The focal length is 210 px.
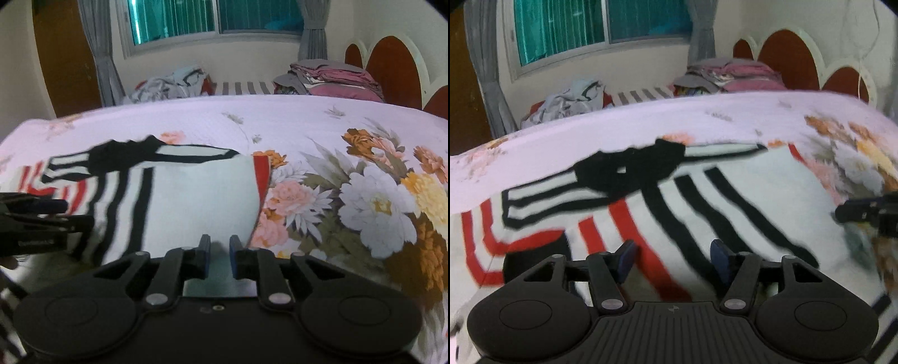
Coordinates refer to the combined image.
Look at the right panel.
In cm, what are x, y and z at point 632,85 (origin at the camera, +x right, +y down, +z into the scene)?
(-36.1, -93.0, 161.5)

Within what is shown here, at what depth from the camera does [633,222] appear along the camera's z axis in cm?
19.5

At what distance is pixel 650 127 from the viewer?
0.36 meters

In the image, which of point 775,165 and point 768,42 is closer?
point 775,165

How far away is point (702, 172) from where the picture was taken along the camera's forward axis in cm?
25.4

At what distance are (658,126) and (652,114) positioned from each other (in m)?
0.06

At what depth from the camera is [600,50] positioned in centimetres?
136.8

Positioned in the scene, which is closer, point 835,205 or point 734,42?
point 835,205

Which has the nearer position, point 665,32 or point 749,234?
point 749,234

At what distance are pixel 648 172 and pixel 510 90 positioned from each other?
1.89 m

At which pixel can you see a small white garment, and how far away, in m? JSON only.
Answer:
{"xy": [744, 190], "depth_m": 0.229}

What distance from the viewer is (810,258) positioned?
15.6cm

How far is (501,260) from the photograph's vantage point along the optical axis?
157 mm

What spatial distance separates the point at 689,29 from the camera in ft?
4.91

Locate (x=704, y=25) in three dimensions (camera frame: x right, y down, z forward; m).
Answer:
(0.266, -1.485, 1.389)

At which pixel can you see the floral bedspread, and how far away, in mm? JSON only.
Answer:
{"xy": [617, 128], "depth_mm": 367}

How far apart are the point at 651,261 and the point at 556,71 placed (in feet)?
6.04

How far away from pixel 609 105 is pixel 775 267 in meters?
1.28

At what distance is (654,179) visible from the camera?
0.25m
